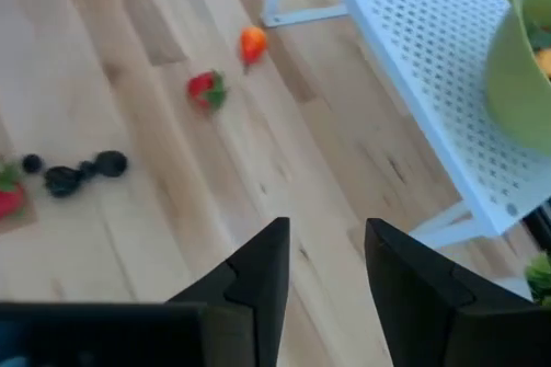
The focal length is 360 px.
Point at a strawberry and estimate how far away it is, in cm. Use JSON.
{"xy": [205, 85], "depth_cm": 33.8}
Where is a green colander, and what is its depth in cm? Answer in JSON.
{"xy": [531, 114], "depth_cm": 23.3}
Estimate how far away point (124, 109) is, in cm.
33.0
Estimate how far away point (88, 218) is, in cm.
28.7
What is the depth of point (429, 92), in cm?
27.9
